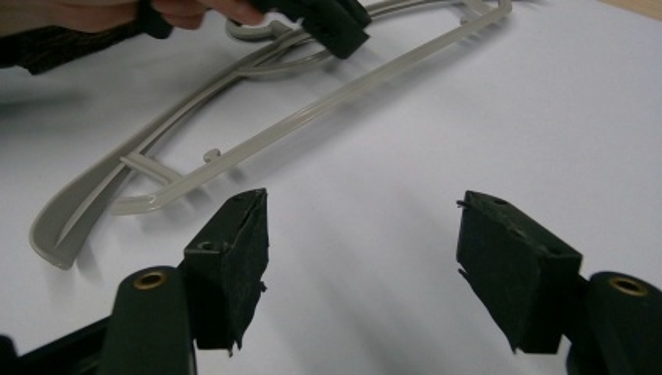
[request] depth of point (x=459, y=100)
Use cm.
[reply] 23.8 cm
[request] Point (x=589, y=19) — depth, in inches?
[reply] 11.3 in
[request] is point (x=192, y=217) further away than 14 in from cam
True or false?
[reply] False
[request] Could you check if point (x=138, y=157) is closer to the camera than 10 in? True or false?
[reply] True
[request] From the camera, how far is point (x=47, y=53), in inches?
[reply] 11.2 in
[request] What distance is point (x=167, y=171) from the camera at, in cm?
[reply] 21.2 cm
